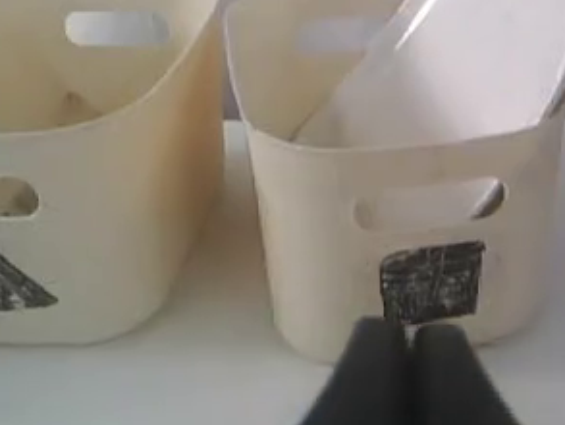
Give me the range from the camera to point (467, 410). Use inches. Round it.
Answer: 4 in from the camera.
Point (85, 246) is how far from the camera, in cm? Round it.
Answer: Estimated at 55 cm.
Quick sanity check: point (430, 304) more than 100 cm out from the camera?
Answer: nope
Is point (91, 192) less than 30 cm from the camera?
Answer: nope
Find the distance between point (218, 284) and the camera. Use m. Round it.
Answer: It's 0.65 m away.
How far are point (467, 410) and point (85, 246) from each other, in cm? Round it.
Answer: Somewhere around 48 cm.
